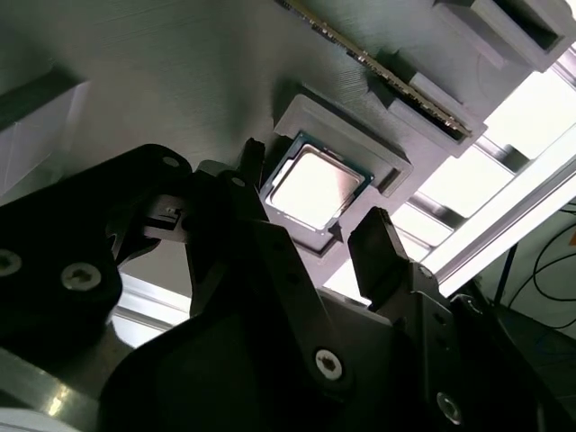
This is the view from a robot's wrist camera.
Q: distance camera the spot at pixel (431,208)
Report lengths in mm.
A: Its depth is about 183 mm.
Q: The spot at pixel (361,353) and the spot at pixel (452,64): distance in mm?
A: approx 113 mm
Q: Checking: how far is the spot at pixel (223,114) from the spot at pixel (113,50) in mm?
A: It comes to 45 mm.
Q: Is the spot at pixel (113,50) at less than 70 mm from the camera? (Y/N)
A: N
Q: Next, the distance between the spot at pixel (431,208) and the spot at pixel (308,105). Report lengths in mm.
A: I get 93 mm.
